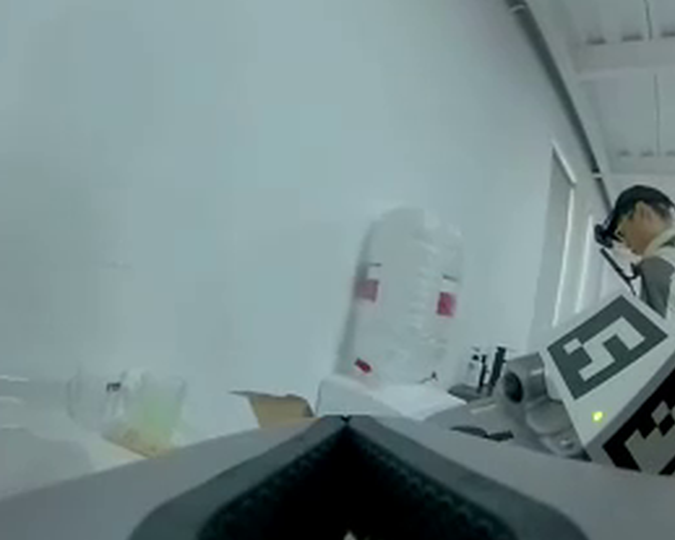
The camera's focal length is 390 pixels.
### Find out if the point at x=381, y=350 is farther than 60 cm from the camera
yes

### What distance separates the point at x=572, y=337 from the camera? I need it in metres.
0.201

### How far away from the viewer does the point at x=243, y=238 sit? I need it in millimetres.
840

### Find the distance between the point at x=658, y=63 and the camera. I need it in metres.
1.954

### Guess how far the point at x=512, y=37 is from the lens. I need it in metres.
1.833

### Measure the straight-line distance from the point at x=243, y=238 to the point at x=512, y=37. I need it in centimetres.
194.2

